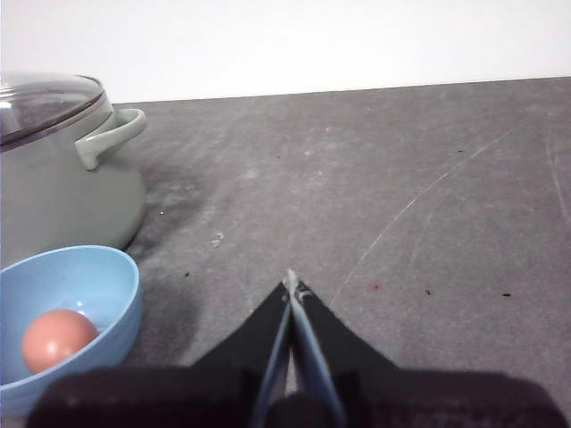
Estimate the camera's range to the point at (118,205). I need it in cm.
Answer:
about 34.3 cm
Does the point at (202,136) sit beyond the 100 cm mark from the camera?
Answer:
no
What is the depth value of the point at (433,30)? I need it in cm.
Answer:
about 66.5 cm
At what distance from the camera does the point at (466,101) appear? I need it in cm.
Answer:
about 61.5 cm
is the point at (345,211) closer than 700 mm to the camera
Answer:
yes
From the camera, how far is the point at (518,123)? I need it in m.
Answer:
about 0.523 m
